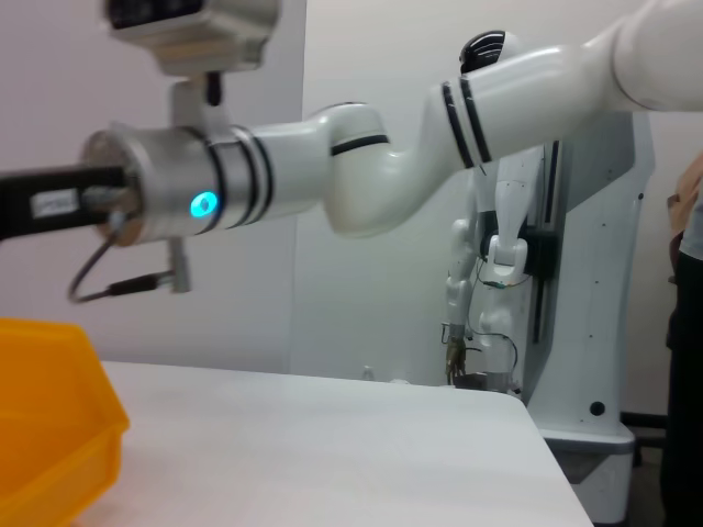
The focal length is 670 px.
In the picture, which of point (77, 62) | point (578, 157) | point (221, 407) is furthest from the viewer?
point (578, 157)

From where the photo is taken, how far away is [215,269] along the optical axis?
0.797m

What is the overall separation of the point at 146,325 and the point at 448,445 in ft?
1.323

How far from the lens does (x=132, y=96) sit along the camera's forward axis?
30.20 inches

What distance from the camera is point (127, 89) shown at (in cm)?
76.6

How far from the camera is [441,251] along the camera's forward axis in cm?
283.1

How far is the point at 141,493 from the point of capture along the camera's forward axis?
470 mm

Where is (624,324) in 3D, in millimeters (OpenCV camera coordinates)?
(807, 167, 1941)

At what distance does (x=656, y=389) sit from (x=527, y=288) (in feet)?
4.104

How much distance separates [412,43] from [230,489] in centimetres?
245.6

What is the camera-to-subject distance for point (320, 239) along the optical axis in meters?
2.829

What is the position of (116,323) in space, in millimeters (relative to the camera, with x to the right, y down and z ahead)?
(-271, 68, 803)

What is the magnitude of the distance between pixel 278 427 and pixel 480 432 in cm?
18.5

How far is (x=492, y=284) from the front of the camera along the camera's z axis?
178.9cm

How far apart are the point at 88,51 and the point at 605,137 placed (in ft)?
4.947

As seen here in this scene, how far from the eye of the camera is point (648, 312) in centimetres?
283.6

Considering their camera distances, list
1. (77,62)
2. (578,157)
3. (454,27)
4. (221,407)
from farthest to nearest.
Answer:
(454,27) → (578,157) → (77,62) → (221,407)

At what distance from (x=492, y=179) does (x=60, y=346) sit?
1678mm

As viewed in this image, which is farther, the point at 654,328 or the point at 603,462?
the point at 654,328

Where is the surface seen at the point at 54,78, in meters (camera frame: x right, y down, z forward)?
(-0.326, -0.212, 0.761)

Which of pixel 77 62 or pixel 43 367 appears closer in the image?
pixel 43 367

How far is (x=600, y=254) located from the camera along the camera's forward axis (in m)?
1.917

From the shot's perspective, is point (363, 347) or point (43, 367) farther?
point (363, 347)
